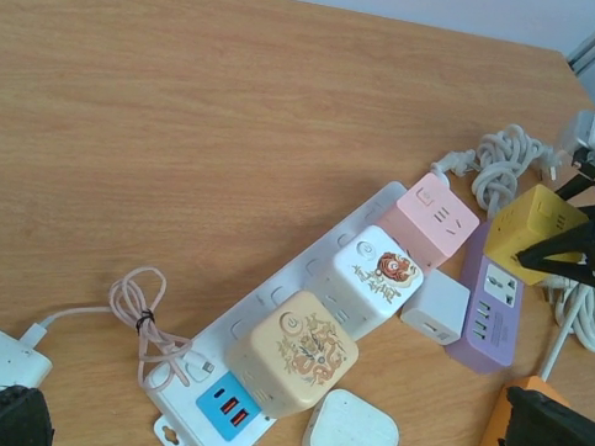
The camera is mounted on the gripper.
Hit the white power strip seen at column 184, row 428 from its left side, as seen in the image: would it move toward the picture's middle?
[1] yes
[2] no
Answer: 1
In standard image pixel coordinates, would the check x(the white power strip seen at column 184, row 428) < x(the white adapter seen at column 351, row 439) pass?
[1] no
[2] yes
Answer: 2
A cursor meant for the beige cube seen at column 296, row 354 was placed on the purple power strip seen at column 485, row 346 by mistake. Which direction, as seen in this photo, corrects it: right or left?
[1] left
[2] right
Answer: 1
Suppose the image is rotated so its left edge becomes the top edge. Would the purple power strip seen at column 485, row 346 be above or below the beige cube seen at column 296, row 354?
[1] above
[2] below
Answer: 2
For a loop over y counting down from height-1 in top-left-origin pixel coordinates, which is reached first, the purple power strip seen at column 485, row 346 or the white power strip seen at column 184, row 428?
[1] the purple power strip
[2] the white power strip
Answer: 2
